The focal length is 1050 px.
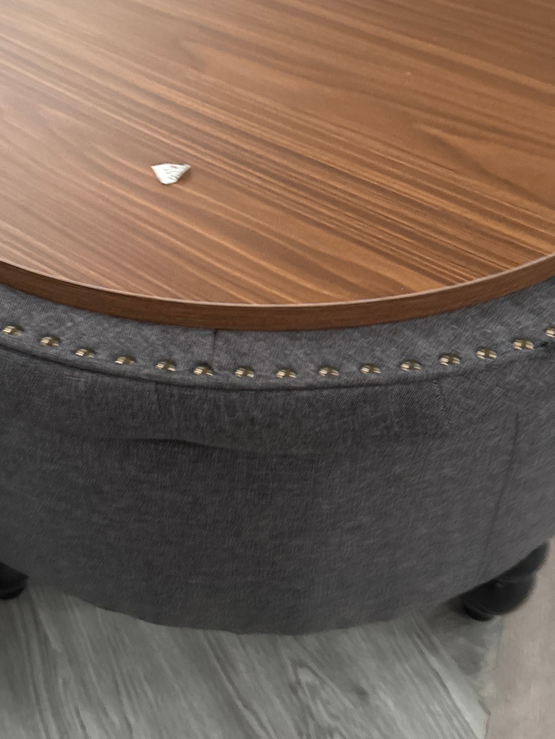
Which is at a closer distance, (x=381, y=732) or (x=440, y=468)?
(x=440, y=468)

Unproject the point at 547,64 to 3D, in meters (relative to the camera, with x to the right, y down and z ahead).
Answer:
(0.23, -0.26, 0.88)

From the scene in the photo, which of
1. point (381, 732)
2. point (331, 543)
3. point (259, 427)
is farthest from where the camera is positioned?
point (381, 732)

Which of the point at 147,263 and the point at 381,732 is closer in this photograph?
the point at 147,263

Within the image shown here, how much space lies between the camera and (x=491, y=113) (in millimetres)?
820

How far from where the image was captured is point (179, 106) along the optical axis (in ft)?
2.70

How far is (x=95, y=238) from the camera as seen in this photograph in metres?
0.71

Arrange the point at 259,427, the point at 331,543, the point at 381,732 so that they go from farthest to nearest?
1. the point at 381,732
2. the point at 331,543
3. the point at 259,427

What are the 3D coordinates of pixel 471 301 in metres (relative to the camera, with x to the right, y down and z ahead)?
(0.13, -0.05, 0.70)

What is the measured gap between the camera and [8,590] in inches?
41.6

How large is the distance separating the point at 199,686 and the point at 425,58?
0.62 meters

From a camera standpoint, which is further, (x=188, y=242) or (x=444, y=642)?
(x=444, y=642)

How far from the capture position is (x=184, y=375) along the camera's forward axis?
0.66 meters

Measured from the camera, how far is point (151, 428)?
26.8 inches

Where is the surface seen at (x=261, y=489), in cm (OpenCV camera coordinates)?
(-1, 8, 74)

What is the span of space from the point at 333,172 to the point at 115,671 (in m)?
0.55

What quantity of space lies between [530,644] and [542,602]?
53 mm

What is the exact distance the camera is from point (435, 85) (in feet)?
2.79

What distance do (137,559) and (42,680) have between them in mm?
279

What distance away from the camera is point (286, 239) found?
71cm

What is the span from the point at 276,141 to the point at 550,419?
11.4 inches

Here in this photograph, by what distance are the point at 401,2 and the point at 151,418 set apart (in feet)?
1.67

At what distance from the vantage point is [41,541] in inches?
33.5
